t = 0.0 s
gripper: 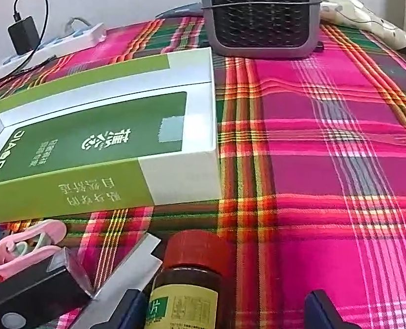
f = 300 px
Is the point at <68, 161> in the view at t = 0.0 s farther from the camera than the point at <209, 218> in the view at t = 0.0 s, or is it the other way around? The point at <68, 161> in the view at t = 0.0 s.
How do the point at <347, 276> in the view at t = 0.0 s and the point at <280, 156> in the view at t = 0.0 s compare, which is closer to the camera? The point at <347, 276> in the view at t = 0.0 s.
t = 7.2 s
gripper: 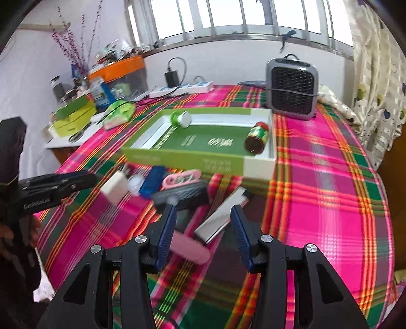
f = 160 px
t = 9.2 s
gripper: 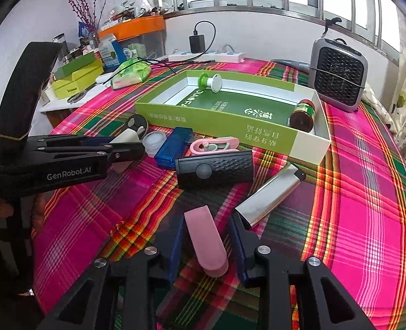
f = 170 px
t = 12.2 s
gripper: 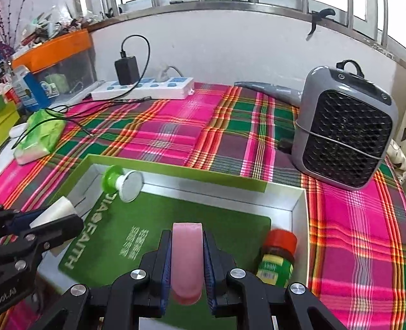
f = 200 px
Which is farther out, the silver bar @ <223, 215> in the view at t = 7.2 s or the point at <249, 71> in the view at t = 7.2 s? The point at <249, 71> in the view at t = 7.2 s.
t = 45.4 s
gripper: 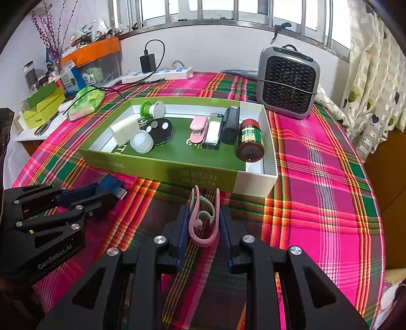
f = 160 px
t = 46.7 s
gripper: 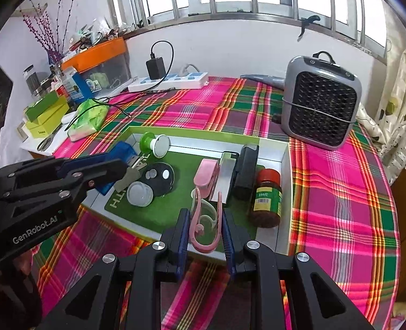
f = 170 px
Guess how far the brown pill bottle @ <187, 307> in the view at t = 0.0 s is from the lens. Approximately 93 mm.
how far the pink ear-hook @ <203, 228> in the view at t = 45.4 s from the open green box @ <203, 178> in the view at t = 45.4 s Approximately 47 mm.
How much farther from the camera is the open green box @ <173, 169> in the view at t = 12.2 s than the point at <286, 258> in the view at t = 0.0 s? 57 mm.
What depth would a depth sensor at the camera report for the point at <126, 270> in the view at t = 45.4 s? Approximately 61 mm.
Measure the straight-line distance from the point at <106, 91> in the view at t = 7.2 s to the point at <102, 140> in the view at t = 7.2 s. Approximately 389 mm.
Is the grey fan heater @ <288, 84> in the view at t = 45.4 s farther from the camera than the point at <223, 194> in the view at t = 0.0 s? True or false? True.
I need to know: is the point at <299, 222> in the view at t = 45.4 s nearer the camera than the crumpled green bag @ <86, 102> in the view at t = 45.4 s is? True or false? True.
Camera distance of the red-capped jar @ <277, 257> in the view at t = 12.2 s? Approximately 120 mm.
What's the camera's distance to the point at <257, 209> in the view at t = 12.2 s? Approximately 183 mm.
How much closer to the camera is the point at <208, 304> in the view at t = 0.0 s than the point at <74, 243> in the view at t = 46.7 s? 57 mm.
